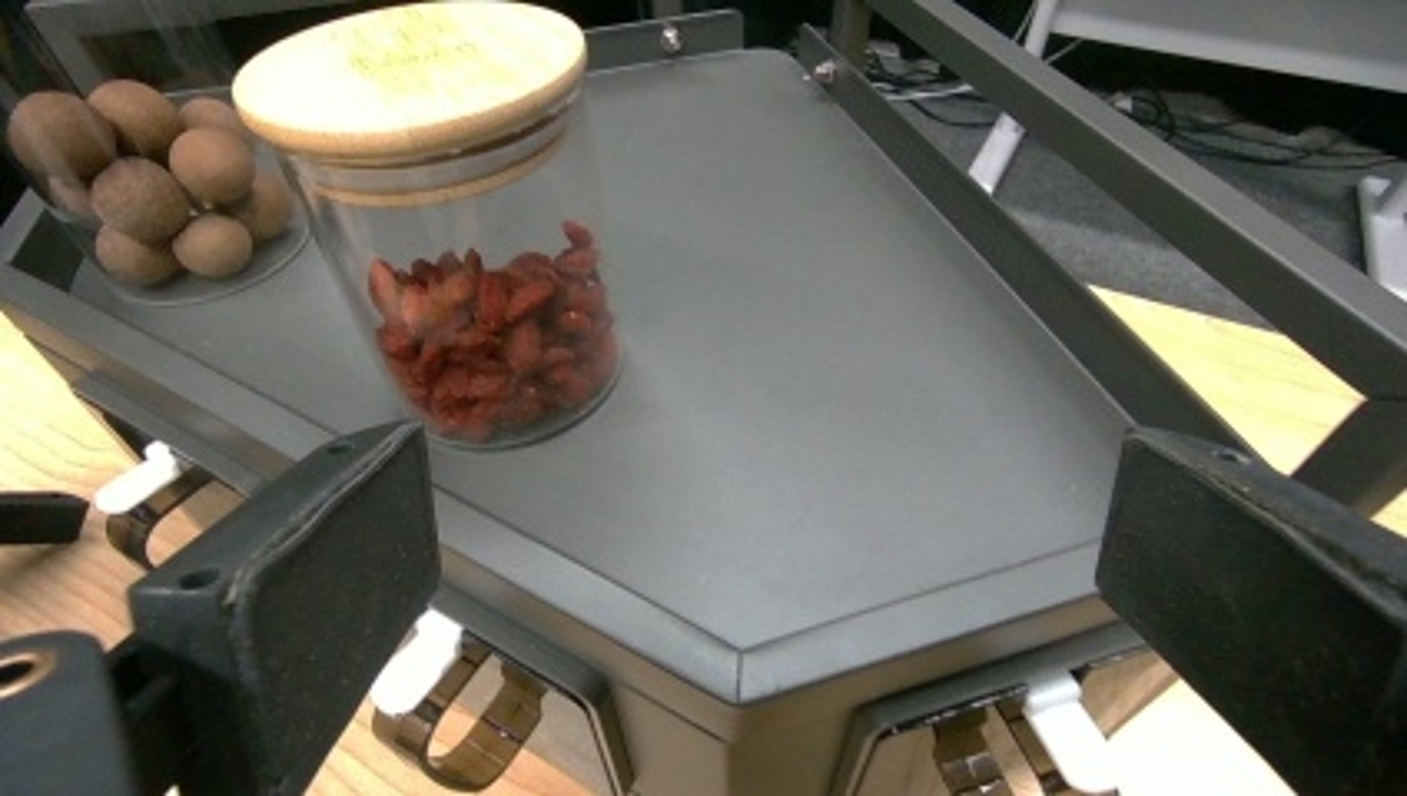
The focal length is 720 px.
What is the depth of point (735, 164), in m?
0.28
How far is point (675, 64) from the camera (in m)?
0.34
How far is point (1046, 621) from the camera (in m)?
0.14
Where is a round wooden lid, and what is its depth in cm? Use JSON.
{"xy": [403, 84], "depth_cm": 13.1}
